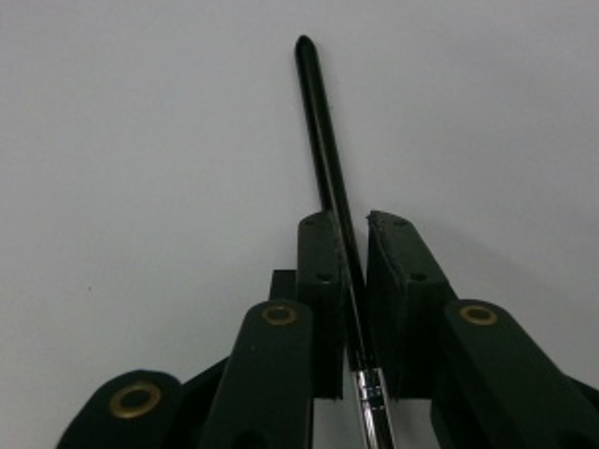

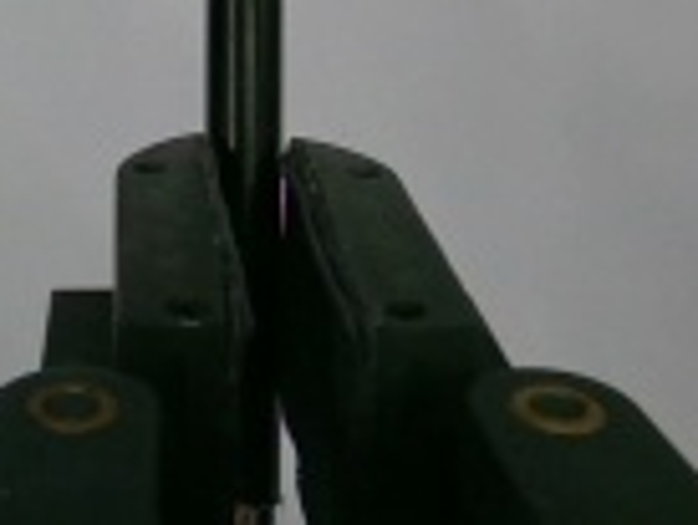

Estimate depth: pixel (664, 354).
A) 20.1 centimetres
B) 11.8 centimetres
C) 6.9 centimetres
A) 20.1 centimetres
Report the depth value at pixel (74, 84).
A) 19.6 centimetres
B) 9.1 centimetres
A) 19.6 centimetres
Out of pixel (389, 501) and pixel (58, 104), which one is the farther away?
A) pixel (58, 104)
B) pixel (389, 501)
A) pixel (58, 104)
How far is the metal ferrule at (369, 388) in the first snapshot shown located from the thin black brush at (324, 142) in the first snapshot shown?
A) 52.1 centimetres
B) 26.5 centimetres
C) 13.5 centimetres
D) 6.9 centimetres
D) 6.9 centimetres
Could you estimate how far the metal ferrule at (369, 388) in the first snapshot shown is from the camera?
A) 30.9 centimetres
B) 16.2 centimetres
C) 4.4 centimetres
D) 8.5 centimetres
D) 8.5 centimetres
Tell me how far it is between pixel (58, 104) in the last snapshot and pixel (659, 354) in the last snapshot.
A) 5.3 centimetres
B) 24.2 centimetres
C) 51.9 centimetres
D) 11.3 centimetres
D) 11.3 centimetres
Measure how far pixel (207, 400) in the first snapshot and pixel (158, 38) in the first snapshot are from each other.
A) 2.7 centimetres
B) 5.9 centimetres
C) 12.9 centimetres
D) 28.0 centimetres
C) 12.9 centimetres
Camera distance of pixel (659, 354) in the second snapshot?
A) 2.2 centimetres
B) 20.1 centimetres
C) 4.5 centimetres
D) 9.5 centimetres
B) 20.1 centimetres
